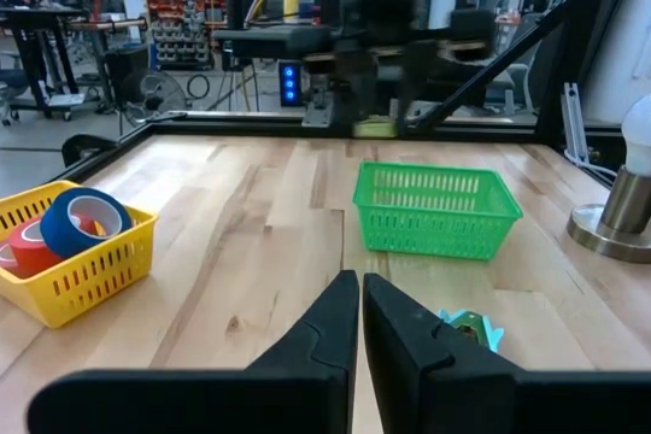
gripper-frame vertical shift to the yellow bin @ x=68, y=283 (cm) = down by 8.5
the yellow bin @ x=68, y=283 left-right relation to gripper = left
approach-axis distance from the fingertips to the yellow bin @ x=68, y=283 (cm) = 15.4
